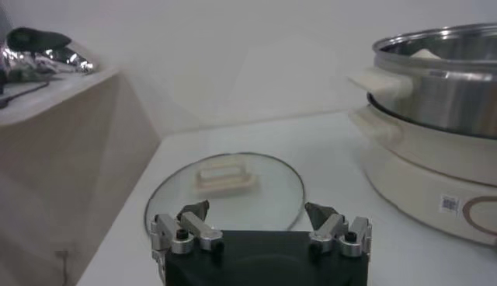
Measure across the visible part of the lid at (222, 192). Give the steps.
Actual size ≈ 28.4 cm
Edges: (154, 194), (304, 190)
Apparent size = √((304 - 154)² + (194 - 190)²) = 150 px
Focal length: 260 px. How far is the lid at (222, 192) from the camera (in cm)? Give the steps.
Depth = focal length × actual size / apparent size = 260 × 28.4 / 150 = 49.2 cm
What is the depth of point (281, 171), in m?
0.503
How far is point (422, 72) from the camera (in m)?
0.272
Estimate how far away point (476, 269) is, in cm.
29.3
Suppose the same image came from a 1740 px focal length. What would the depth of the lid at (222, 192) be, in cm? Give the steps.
Depth = focal length × actual size / apparent size = 1740 × 28.4 / 150 = 329.4 cm
